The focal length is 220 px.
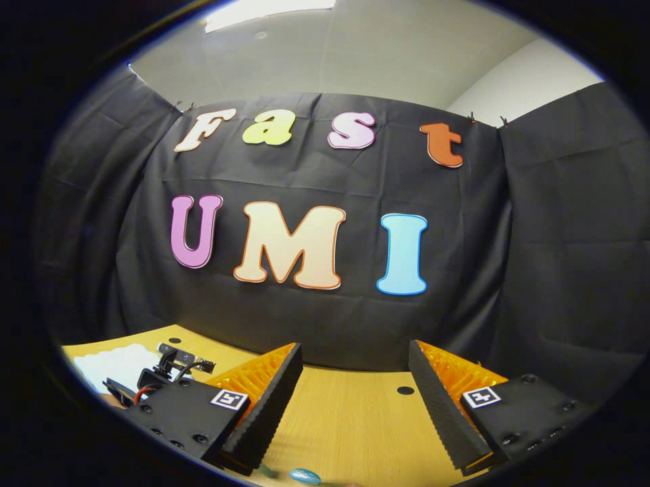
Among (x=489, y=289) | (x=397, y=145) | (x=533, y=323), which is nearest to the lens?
(x=533, y=323)

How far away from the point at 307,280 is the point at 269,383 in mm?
637

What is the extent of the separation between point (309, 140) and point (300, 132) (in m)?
0.068

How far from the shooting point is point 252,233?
0.744 m

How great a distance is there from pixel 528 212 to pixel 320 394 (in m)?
1.025

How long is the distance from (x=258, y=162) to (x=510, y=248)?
1.084m

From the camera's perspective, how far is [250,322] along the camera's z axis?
0.720m

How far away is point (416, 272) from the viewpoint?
2.247ft

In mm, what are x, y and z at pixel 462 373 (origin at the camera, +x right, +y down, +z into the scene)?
(73, 83, 81)

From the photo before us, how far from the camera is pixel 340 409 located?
16.99 inches

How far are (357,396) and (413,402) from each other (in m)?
0.174

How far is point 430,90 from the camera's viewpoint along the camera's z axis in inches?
61.42

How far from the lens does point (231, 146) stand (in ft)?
2.701

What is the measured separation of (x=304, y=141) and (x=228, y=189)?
1.243 feet

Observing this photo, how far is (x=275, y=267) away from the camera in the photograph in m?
0.731

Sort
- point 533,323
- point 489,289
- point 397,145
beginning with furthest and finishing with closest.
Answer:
point 397,145 → point 489,289 → point 533,323

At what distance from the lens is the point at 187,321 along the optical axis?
28.93 inches

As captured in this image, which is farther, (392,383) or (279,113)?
(279,113)

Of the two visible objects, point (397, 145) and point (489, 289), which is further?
point (397, 145)

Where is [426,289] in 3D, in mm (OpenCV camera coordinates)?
(344, 182, 670)

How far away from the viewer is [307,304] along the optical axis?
2.350 feet

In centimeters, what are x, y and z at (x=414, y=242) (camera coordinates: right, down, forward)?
(30.6, -0.5, 70.4)

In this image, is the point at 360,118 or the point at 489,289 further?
the point at 360,118
